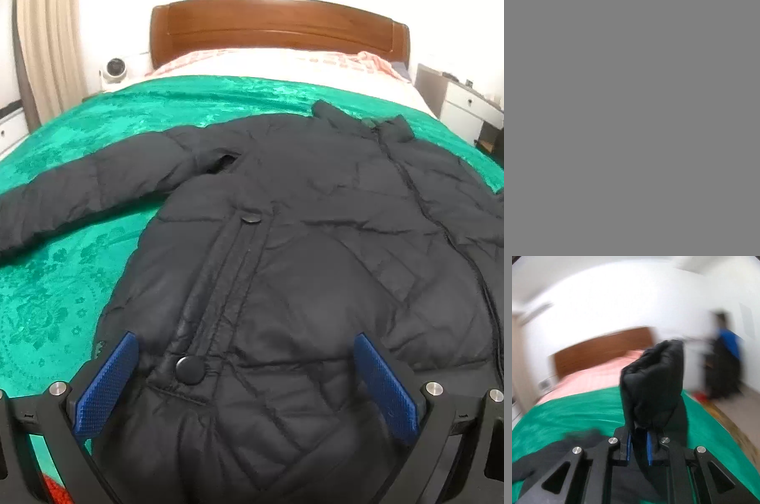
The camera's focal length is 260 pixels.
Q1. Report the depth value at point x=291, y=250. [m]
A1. 0.168 m

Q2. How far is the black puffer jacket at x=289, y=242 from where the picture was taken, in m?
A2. 0.174 m

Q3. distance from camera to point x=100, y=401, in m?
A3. 0.066 m

